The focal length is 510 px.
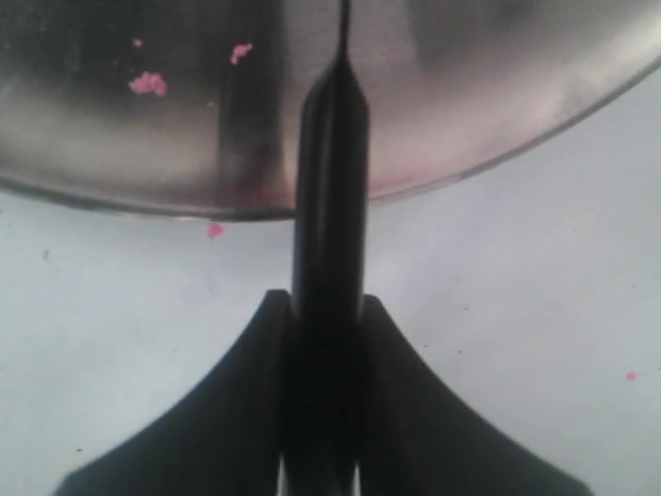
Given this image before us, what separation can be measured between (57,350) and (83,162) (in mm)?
54

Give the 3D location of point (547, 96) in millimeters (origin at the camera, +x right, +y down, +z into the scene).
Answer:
(57, -33, 135)

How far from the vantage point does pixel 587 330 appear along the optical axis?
0.197 metres

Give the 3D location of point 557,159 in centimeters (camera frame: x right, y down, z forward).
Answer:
(6.7, -1.9, 15.1)

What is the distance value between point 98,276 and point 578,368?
0.600 feet

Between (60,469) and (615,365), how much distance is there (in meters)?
0.209

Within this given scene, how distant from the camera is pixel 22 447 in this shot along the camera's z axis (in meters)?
0.144

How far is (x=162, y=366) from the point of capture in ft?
0.478

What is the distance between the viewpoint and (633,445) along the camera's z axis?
255mm

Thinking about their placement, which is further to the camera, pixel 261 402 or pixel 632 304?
pixel 632 304

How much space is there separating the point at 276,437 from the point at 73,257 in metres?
0.078

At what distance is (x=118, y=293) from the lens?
0.429 ft

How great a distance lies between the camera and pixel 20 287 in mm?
121

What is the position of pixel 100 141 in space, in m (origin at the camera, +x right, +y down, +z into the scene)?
(-0.048, -0.018, 0.108)

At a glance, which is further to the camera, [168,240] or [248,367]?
[168,240]

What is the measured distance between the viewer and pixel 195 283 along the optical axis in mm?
137

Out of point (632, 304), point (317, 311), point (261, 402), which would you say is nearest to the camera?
point (261, 402)

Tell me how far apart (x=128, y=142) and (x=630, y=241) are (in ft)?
0.541

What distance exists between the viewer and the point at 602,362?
0.690 feet

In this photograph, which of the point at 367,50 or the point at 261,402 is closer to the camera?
the point at 261,402

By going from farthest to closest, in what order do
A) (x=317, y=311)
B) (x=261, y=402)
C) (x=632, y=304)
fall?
1. (x=632, y=304)
2. (x=317, y=311)
3. (x=261, y=402)

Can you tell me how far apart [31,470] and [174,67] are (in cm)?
12.5

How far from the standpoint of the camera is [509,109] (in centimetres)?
13.3
